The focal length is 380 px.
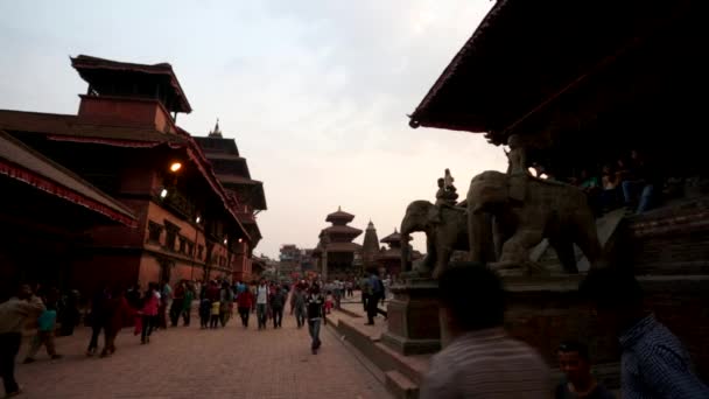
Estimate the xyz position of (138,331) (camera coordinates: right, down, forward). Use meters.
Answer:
(-6.28, 3.84, 11.16)

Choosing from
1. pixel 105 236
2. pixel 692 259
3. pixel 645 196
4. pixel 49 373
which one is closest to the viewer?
pixel 692 259

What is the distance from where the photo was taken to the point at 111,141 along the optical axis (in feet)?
44.7

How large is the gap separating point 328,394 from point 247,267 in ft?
128

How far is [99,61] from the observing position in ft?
57.7

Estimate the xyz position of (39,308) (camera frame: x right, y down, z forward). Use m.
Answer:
(-5.26, 1.82, 6.41)

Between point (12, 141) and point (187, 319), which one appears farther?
point (187, 319)

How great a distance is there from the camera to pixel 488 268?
1.50 meters

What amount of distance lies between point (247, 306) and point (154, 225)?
189 inches

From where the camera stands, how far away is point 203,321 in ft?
46.9

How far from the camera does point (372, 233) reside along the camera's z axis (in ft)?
143

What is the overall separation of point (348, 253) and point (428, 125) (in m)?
39.9

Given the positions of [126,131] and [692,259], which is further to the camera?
[126,131]

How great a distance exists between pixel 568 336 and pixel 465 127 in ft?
20.8

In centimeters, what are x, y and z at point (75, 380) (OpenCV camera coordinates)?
(-471, 306, 648)

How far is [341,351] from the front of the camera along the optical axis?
9.55 m

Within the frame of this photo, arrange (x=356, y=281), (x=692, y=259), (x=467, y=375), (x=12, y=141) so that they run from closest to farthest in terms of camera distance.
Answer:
(x=467, y=375) → (x=692, y=259) → (x=12, y=141) → (x=356, y=281)

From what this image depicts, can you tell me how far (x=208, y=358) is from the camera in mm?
8461

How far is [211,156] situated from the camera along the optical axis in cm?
3928

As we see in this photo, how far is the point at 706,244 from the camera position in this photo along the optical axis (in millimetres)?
4414

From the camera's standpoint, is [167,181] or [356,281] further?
[356,281]

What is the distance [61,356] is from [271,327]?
24.5ft

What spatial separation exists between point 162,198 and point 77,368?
9035 mm
